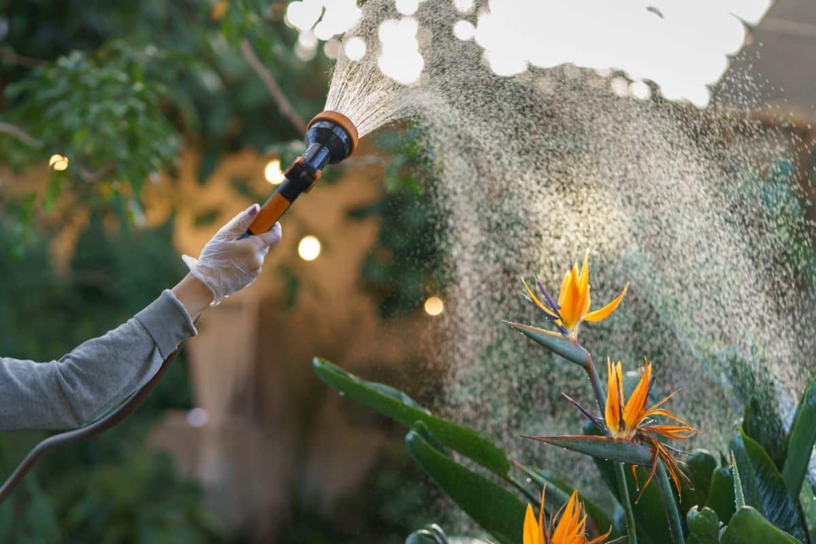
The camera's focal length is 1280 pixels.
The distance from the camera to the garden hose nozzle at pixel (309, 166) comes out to 1.48 metres.
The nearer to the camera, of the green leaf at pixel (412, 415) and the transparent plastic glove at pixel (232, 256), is the transparent plastic glove.
